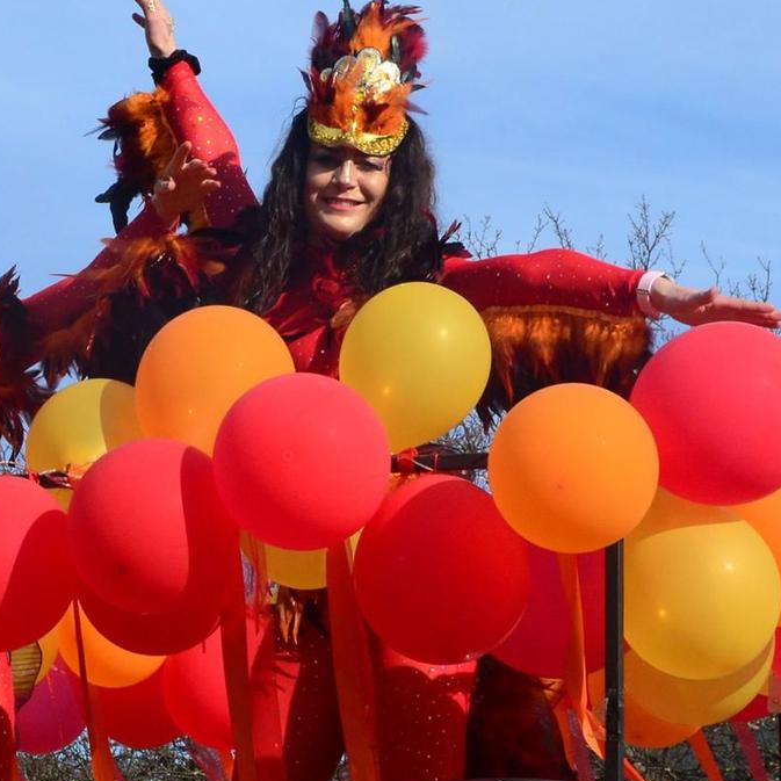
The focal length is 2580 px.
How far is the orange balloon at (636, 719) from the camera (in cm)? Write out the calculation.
Edge pixels: (587, 677), (694, 737)
Physical size ≈ 21.4 cm
Size in pixels = √((694 - 587)² + (737 - 677)²) = 123 px
Depth = focal length · physical size / size in pixels = 2580 · 21.4 / 123 = 448.9 cm
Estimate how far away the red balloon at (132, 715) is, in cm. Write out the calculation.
Edge pixels: (97, 722), (167, 705)
Physical size ≈ 14.5 cm
Size in pixels = √((167 - 97)² + (722 - 705)²) = 72 px
Depth = focal length · physical size / size in pixels = 2580 · 14.5 / 72 = 519.6 cm
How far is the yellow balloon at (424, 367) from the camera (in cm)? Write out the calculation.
Edge pixels: (373, 296), (462, 421)
Physical size ≈ 25.5 cm
Size in pixels = √((462 - 373)² + (421 - 296)²) = 153 px
Depth = focal length · physical size / size in pixels = 2580 · 25.5 / 153 = 430.0 cm
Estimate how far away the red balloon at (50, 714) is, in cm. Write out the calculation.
Edge pixels: (54, 663), (54, 751)
Physical size ≈ 19.1 cm
Size in pixels = 751 - 663 = 88 px
Depth = focal length · physical size / size in pixels = 2580 · 19.1 / 88 = 560.0 cm
